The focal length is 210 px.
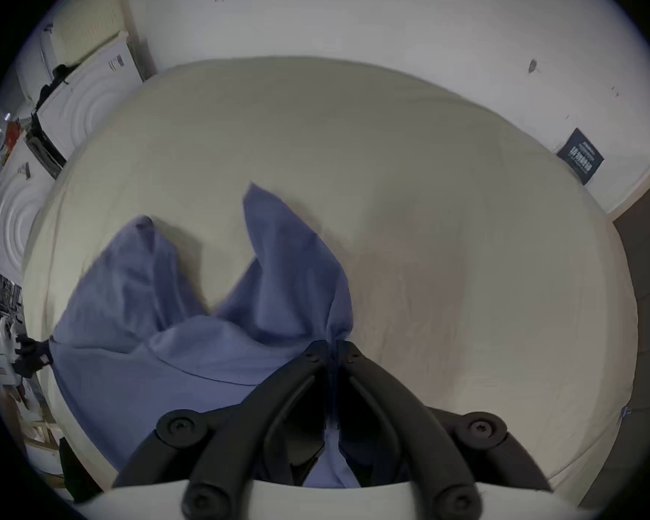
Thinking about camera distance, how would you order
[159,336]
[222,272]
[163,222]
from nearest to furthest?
[159,336] → [222,272] → [163,222]

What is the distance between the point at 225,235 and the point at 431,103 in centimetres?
42.2

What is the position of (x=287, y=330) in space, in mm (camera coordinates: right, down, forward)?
(-27, 50, 143)

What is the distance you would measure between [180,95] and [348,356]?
66.5 cm

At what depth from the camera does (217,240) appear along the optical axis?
0.19 meters

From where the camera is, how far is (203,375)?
13.7cm

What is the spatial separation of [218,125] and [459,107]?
1.528 feet

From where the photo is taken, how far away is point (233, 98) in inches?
12.02

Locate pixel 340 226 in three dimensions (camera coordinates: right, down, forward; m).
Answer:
(0.015, -0.032, 0.197)

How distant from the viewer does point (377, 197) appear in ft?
0.69

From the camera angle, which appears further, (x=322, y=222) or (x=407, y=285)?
(x=322, y=222)

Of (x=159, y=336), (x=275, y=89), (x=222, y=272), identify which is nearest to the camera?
(x=159, y=336)

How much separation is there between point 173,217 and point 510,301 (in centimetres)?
39.0

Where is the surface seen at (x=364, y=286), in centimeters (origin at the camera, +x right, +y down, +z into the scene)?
(3.3, 2.3, 17.6)

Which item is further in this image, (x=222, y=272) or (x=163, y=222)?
(x=163, y=222)

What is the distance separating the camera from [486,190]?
0.22 metres

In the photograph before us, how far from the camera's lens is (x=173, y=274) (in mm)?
156

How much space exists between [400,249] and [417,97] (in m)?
0.35

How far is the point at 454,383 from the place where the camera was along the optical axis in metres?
0.14

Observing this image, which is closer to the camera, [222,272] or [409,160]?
[222,272]

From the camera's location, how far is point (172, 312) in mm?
146

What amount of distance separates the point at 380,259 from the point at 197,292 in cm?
17.4

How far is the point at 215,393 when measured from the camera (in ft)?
0.43
